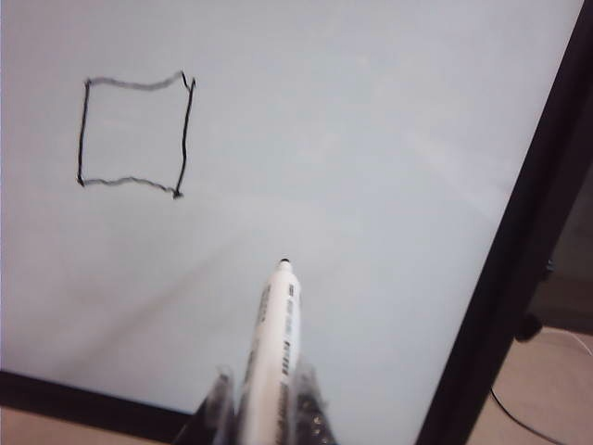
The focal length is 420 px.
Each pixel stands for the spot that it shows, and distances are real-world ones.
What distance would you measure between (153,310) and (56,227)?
10.4 cm

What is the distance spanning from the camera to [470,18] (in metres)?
0.27

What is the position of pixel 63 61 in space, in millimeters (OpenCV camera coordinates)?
(-170, -114, 302)

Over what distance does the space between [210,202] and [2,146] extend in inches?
6.62

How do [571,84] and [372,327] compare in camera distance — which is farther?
[372,327]

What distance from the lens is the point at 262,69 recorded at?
28.9 cm

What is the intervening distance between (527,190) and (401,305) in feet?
0.41

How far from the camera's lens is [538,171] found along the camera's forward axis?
11.32 inches

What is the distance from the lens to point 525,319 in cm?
32.8

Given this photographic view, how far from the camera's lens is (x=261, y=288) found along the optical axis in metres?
0.34

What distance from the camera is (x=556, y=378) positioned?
168.2cm

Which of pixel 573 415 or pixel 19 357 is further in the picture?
pixel 573 415

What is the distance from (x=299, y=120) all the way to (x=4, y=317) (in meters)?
0.32

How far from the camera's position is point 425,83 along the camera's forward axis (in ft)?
0.92

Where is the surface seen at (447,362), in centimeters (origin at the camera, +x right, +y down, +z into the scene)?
(12.1, 11.8, 35.1)

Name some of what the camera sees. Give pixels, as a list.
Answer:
- pen (271, 351)

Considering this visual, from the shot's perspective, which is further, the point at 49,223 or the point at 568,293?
the point at 568,293

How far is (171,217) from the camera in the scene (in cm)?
33.3
